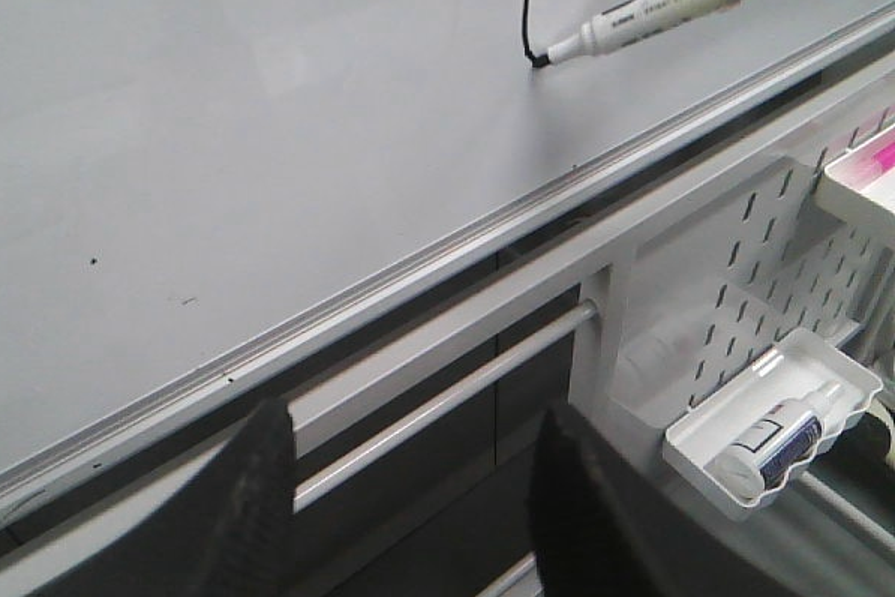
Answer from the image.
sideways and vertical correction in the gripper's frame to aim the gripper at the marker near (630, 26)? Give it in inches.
right 3.0 inches, up 2.0 inches
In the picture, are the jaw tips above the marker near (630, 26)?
no
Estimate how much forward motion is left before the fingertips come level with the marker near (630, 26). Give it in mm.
approximately 170 millimetres
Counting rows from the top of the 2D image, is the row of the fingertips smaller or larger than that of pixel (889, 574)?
smaller
